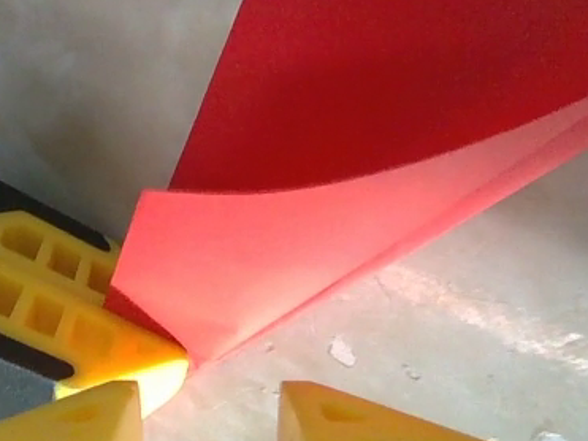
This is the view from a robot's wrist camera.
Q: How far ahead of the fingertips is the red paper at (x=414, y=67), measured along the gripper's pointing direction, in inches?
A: 2.0 inches.
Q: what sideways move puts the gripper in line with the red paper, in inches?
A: Right 1.6 inches.
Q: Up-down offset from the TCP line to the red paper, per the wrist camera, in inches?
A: Up 1.5 inches.
